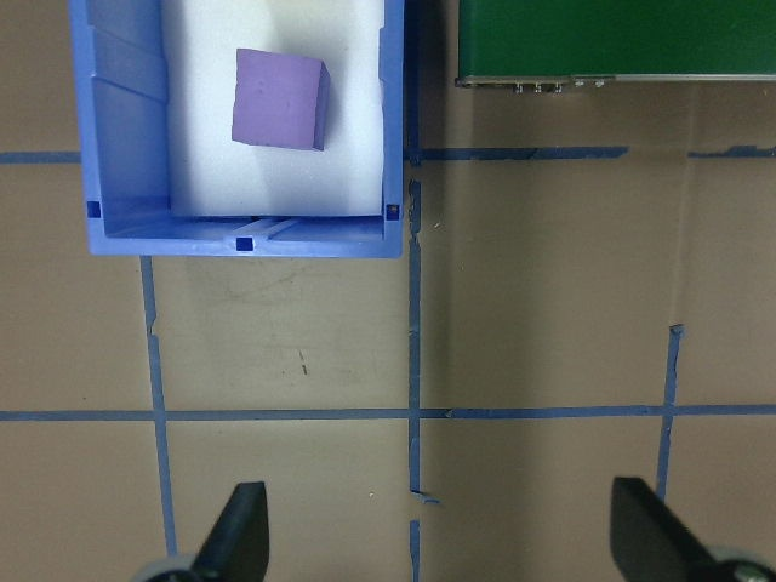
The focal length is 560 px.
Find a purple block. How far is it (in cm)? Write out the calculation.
Position in the image: (281, 96)
Edge pixels: (276, 145), (284, 55)
Apparent size = √((284 - 276)² + (145 - 55)²) = 90 px
Physical size ≈ 6.1 cm
Distance from the camera = focal length × physical size / apparent size = 560 × 6.1 / 90 = 38.0 cm
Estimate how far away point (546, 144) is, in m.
0.486
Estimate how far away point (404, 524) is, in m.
0.560
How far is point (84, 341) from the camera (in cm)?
52.6
